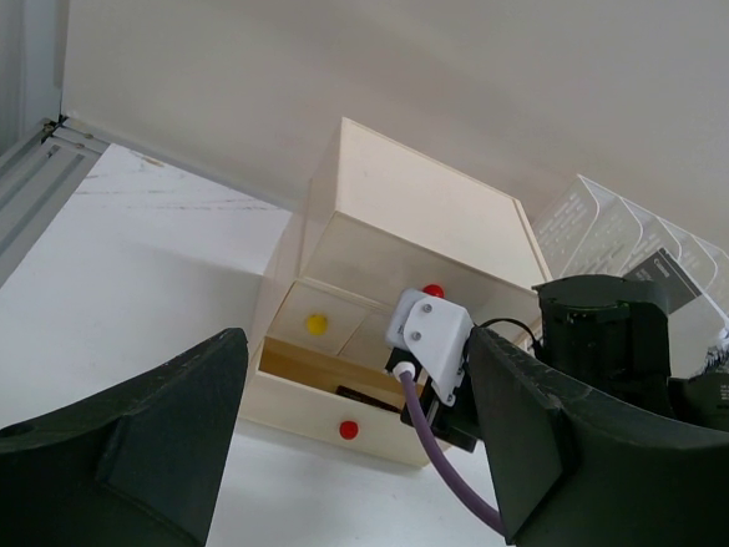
the spot at column 44, row 136 depth: 662 mm
3D distance between the spot at column 438, row 20 and the spot at column 608, row 150: 327 mm
measured depth of the spot at column 271, row 118: 693 mm
the spot at column 514, row 261 camera distance: 452 mm
range to the spot at column 438, row 20: 610 mm
point-to-point distance the spot at column 271, row 118–the spot at column 514, row 261: 417 mm
